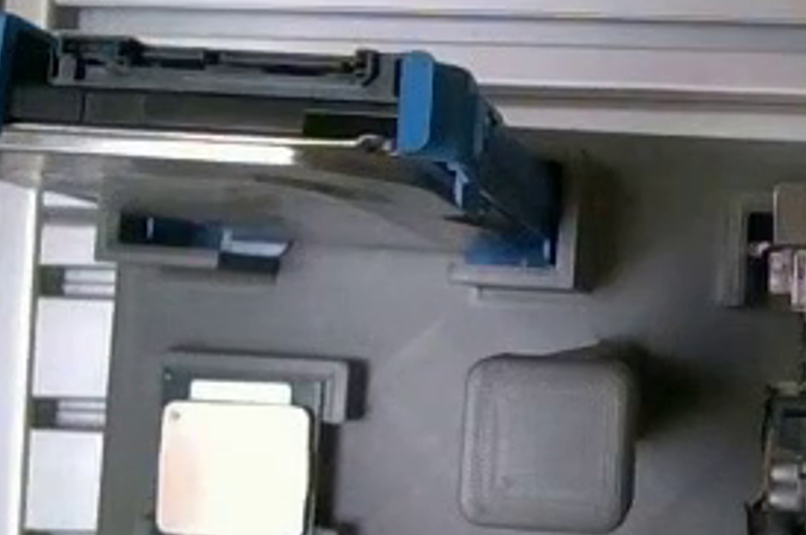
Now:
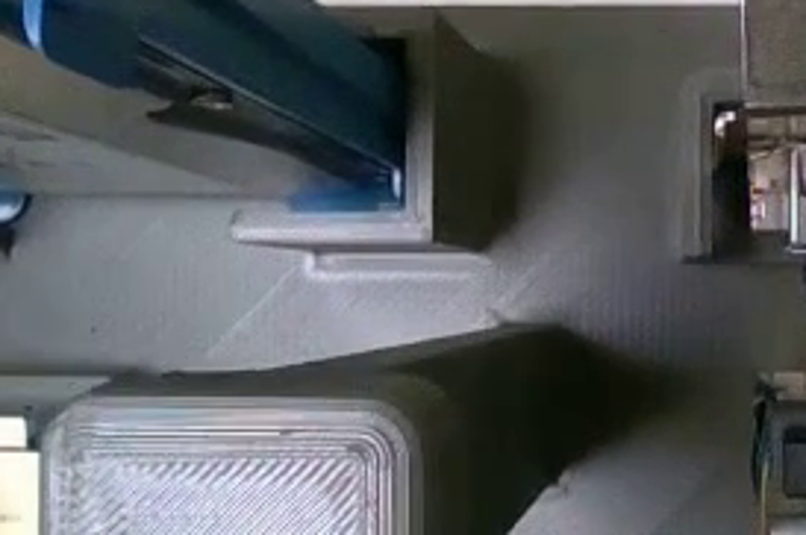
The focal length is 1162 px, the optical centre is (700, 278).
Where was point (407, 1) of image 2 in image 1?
[548, 125]
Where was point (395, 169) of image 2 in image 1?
[547, 239]
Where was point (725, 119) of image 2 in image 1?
[757, 224]
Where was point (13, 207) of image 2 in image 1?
[281, 247]
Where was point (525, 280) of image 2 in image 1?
[617, 314]
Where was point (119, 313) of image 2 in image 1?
[346, 320]
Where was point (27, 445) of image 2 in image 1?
[291, 402]
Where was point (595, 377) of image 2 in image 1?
[659, 380]
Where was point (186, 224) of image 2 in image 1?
[394, 264]
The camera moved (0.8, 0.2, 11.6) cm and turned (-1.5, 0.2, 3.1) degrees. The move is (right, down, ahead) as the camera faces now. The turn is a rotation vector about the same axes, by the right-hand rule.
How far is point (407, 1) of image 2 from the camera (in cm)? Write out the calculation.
Same point in image 1: (548, 125)
Lens distortion: small
Corrected for the turn = (548, 125) rotated by (1.5, -0.2, -3.1) degrees = (534, 102)
Parallax in x = 534 − 407 = 127 px
Pixels from centre = 534 − 700 = -166 px
Depth = (focal length × move right − pixels from centre × move ahead) ÷ parallax = (1162 × 0.8 − (-166) × 11.6) ÷ 127 = (929.6 − (-1925.6)) ÷ 127 = 2855.2 ÷ 127 = 22.5 cm
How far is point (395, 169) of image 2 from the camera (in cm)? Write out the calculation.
Same point in image 1: (547, 239)
Lens distortion: small
Corrected for the turn = (547, 239) rotated by (1.5, -0.2, -3.1) degrees = (540, 217)
Parallax in x = 540 − 395 = 145 px
Pixels from centre = 540 − 700 = -160 px
Depth = (focal length × move right − pixels from centre × move ahead) ÷ parallax = (1162 × 0.8 − (-160) × 11.6) ÷ 145 = (929.6 − (-1856)) ÷ 145 = 2785.6 ÷ 145 = 19.2 cm
